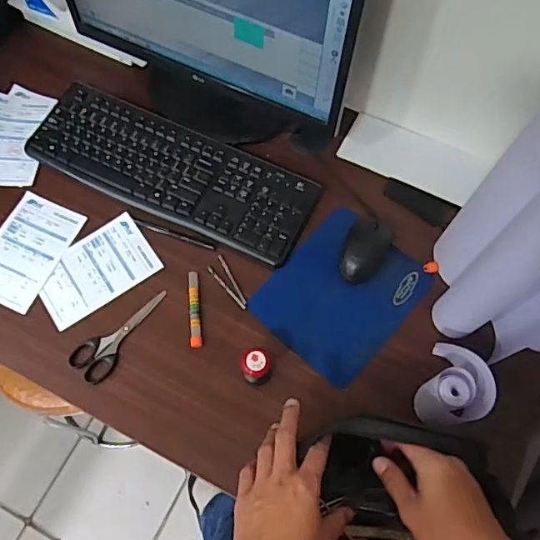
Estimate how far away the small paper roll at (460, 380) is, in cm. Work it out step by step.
Edge pixels: (414, 396), (497, 396)
Real size across the line of sight ≈ 10.2 cm
Size in pixels = 497 - 414 = 83 px
Focal length ≈ 510 px
Distance = focal length × real size / size in pixels = 510 × 10.2 / 83 = 62.7 cm
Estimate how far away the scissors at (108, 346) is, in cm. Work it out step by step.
Edge pixels: (166, 291), (83, 374)
Real size across the line of sight ≈ 15.8 cm
Size in pixels = √((166 - 83)² + (374 - 291)²) = 117 px
Distance = focal length × real size / size in pixels = 510 × 15.8 / 117 = 68.9 cm
